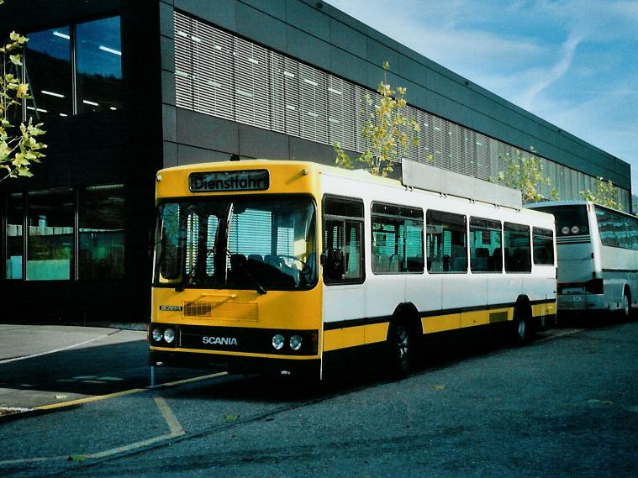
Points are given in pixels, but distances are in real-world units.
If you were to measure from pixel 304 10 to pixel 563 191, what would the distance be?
111ft

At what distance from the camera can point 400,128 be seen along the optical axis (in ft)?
102

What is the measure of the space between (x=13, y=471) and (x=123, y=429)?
64.5 inches

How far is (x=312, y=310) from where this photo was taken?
29.3 ft

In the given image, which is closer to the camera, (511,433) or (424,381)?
(511,433)

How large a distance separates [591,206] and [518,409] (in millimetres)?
14263

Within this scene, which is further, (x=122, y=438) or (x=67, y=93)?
(x=67, y=93)

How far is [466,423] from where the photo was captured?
761cm

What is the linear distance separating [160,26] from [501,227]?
10.5 m

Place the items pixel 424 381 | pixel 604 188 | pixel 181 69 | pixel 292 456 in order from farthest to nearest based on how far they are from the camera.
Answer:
pixel 604 188
pixel 181 69
pixel 424 381
pixel 292 456

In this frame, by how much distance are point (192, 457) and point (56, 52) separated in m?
18.5

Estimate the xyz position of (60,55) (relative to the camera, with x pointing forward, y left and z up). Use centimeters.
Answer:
(2205, 735, 522)

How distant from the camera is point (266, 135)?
2348 centimetres

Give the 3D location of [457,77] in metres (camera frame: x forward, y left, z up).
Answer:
(38.12, -6.82, 7.93)

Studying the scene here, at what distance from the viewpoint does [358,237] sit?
396 inches

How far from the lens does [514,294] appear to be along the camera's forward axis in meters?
15.7

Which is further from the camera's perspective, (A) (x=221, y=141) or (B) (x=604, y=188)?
(B) (x=604, y=188)

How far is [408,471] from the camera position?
577cm

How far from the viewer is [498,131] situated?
43191mm

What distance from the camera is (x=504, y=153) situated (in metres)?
44.3

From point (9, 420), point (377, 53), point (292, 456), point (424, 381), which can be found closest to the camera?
point (292, 456)

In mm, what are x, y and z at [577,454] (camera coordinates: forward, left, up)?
(6306, -2096, -1755)

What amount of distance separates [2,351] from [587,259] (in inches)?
578
